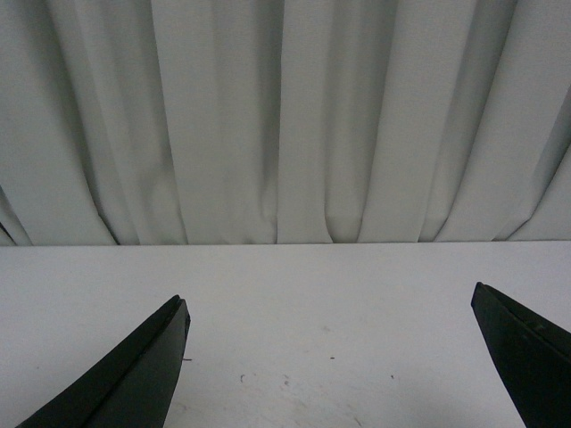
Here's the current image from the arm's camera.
* **camera range to the surface at (x=110, y=382) (inches):** 2.6
* **the surface at (x=78, y=20) depth value (inches):** 14.6
* **tabletop visible:** Yep.
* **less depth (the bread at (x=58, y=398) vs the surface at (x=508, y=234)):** Can't see any bread.
